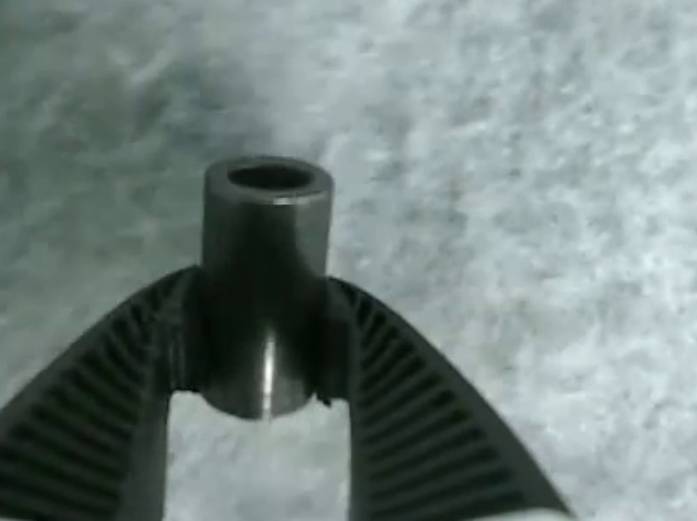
> How long would the dark metal sleeve at pixel (269, 205) be if I held it up to a ruler? Use centimetres. Roughly is fine. Answer in JSON.
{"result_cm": 4}
> how wide would u say the dark metal sleeve at pixel (269, 205) is
Use centimetres. Roughly is fine. Answer in JSON.
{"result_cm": 2}
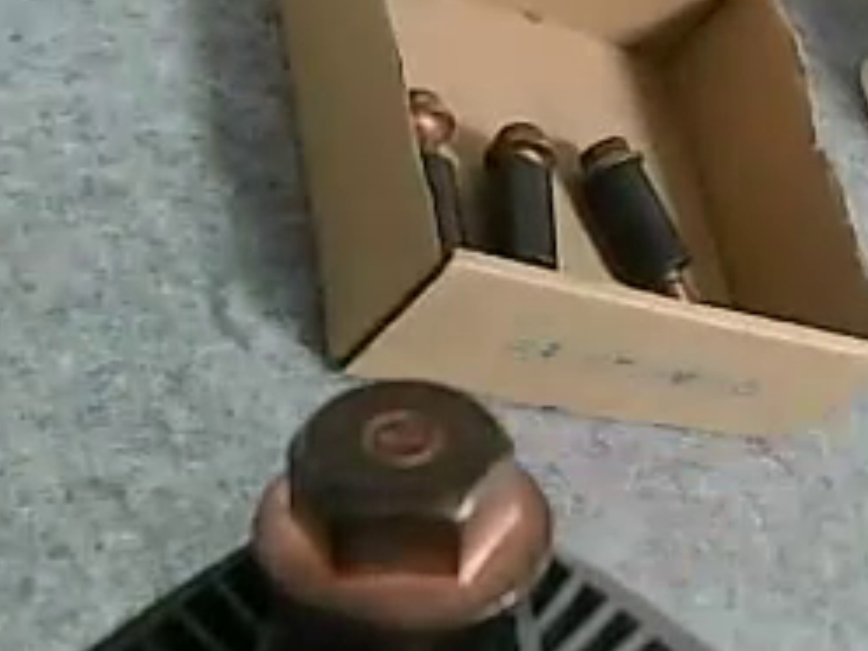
> how wide would u say the copper-coloured hex-head bolt at pixel (400, 519) is
Use centimetres. Roughly is fine. Answer in JSON.
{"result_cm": 2}
